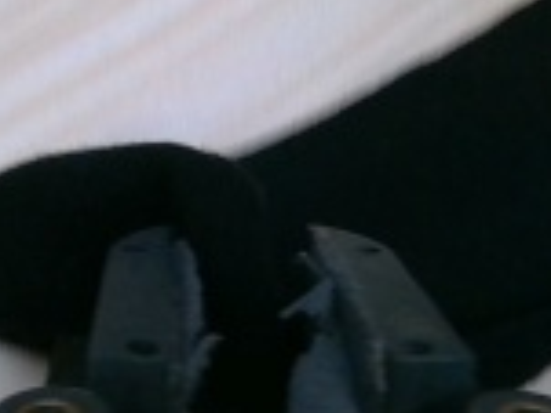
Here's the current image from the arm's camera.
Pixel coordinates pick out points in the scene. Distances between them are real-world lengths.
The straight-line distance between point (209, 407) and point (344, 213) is 0.05 m.
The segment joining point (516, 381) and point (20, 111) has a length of 0.10 m.
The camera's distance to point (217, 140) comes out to 0.15 m.
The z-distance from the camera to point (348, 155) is 0.15 m.
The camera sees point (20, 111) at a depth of 0.15 m.
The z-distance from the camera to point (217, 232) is 0.11 m.
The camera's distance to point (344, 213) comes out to 0.14 m.
